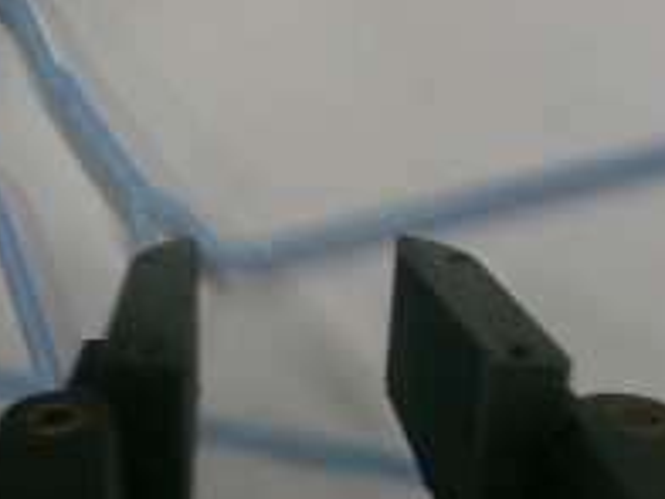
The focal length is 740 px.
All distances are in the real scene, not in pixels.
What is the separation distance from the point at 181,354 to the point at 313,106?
0.296ft

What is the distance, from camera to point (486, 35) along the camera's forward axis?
0.528 feet

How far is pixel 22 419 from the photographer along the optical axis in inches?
2.57

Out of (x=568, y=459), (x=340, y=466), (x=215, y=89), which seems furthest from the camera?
(x=215, y=89)

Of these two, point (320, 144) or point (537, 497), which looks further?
point (320, 144)

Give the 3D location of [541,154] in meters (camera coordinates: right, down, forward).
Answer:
(0.040, -0.019, 0.154)

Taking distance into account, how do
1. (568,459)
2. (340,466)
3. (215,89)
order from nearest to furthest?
(568,459) < (340,466) < (215,89)

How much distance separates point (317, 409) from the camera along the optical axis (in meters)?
0.137

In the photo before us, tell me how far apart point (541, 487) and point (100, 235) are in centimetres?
9.9

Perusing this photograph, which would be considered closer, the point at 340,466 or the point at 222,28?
the point at 340,466

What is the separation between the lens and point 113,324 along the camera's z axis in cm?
7.8

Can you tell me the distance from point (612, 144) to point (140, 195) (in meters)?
0.094

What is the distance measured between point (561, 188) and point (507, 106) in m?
0.020

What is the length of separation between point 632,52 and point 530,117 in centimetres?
2.6

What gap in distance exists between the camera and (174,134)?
0.151 meters

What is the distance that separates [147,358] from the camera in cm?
7.3

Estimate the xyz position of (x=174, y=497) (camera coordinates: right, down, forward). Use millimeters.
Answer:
(-16, 25, 73)

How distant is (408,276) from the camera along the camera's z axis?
0.092m

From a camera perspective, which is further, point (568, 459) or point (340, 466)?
point (340, 466)

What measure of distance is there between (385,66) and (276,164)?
3.1 centimetres

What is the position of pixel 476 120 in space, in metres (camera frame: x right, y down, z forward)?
(0.028, -0.026, 0.155)

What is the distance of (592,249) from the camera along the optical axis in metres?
0.149

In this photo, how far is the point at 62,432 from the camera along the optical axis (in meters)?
0.064
